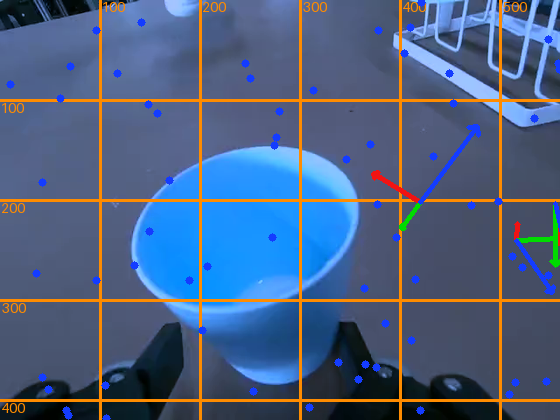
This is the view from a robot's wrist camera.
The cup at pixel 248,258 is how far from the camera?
16.4 cm.
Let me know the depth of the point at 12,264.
23.3 cm.
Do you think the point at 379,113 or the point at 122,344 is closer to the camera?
The point at 122,344.
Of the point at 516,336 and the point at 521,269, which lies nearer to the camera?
The point at 516,336.
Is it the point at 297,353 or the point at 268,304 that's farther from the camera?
The point at 297,353.
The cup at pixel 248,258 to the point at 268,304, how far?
7.8 cm.
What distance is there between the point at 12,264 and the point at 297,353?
22.2 cm.
